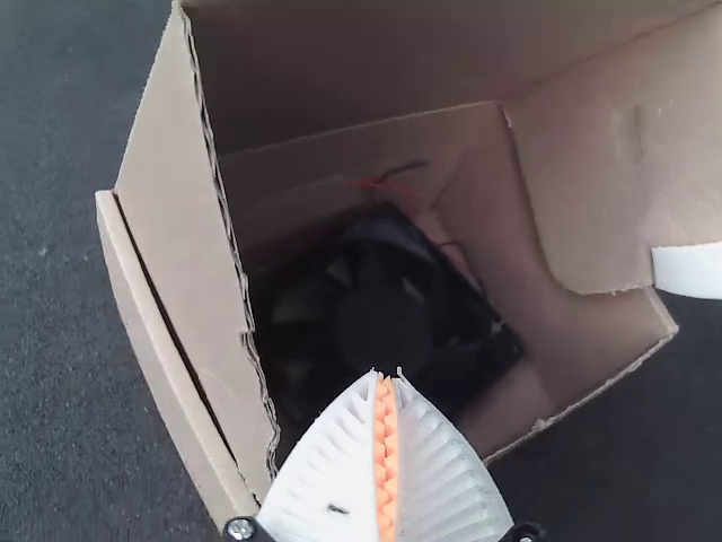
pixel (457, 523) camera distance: 4.3in
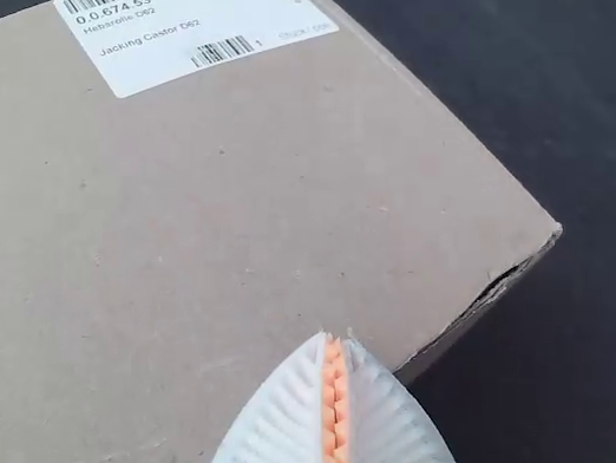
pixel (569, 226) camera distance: 11.6in
